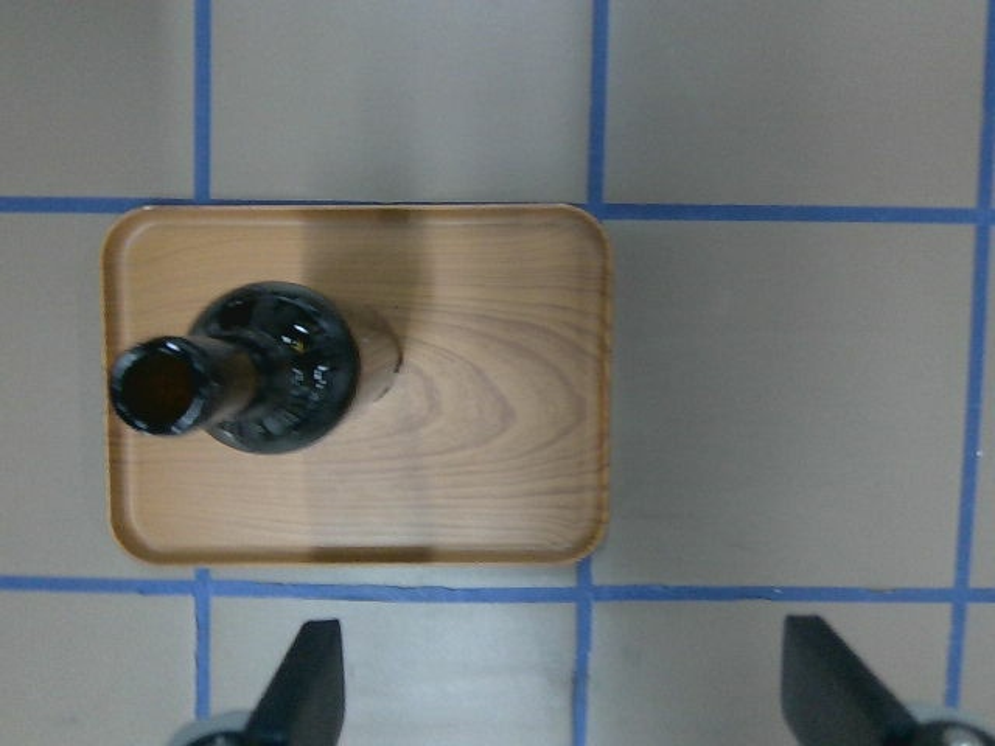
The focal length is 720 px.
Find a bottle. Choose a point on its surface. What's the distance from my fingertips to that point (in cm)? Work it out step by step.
Where the fingertips would meet: at (557, 633), depth ≈ 16.0 cm
Bottle: at (274, 364), depth ≈ 26.0 cm
Ahead = object depth - fingertip depth = 26.0 - 16.0 = 10.0 cm
Right of the fingertips ≈ -9.5 cm
Down from the fingertips ≈ -6.1 cm
Distance = sqrt(ahead^2 + right^2 + down^2) = sqrt(10.0^2 + (-9.5)^2 + (-6.1)^2) = 15.1 cm
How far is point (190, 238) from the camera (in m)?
0.446
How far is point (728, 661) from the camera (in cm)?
46.6
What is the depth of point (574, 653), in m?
0.465
